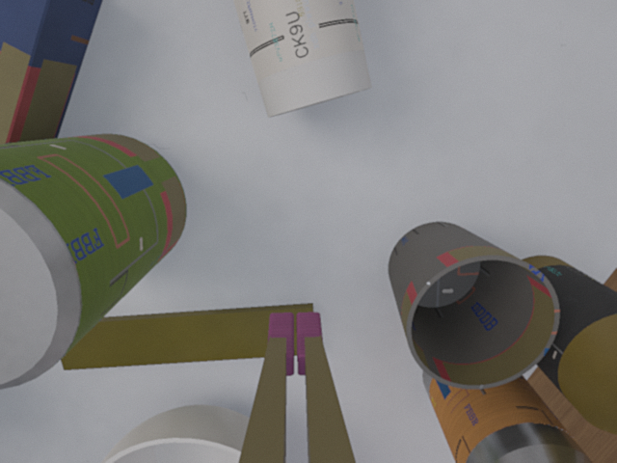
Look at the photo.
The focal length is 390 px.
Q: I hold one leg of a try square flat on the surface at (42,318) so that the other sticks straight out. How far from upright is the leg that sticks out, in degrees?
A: 0
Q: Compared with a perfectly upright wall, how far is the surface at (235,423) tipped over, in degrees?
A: 15
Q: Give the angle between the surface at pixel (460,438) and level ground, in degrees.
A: 90
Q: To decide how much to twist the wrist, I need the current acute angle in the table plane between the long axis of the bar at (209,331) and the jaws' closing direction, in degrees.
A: 4
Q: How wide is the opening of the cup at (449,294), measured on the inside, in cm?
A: 6
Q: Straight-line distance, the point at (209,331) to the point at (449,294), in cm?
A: 14
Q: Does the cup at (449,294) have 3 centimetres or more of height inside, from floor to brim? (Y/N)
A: Y
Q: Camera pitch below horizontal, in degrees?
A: 73
